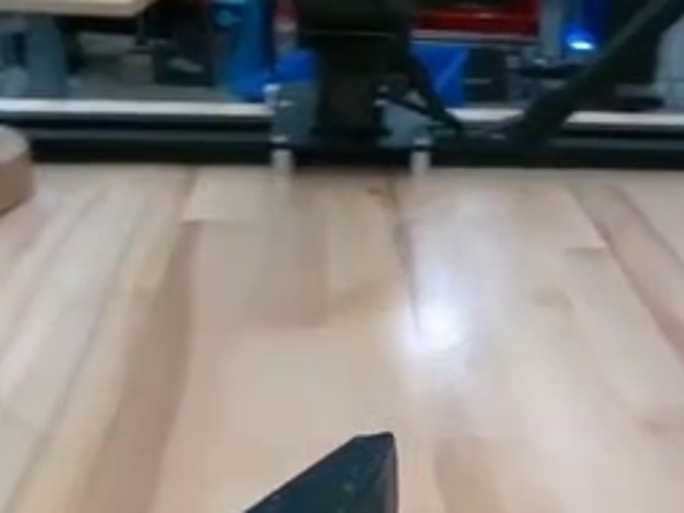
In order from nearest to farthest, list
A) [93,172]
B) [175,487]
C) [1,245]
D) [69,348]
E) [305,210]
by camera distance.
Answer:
[175,487]
[69,348]
[1,245]
[305,210]
[93,172]

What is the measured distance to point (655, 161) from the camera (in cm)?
71.6

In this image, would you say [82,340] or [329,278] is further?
[329,278]

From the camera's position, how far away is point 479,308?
487 mm

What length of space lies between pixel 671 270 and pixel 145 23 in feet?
5.571

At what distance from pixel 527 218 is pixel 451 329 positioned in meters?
0.177

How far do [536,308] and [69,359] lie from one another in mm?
242

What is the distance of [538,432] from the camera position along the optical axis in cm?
37.5

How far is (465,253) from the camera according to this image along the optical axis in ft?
1.822

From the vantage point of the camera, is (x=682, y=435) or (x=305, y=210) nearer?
(x=682, y=435)

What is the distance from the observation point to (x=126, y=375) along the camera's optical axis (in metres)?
0.427

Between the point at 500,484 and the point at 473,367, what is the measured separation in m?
0.092

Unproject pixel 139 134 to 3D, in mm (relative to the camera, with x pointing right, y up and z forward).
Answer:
(-152, 93, 725)

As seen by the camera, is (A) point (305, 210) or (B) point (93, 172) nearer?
(A) point (305, 210)

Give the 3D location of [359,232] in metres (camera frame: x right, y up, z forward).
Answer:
(0.014, 0.015, 0.589)

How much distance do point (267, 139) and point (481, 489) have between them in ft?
1.409

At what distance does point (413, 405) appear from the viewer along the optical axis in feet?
1.306

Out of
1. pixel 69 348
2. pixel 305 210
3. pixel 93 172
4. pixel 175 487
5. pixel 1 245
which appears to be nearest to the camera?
pixel 175 487

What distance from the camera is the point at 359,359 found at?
0.438m

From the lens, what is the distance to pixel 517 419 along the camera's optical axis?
1.268 ft

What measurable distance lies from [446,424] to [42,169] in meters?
0.435

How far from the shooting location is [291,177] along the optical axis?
0.686 metres

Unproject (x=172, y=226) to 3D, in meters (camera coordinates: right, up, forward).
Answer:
(-0.107, 0.018, 0.598)
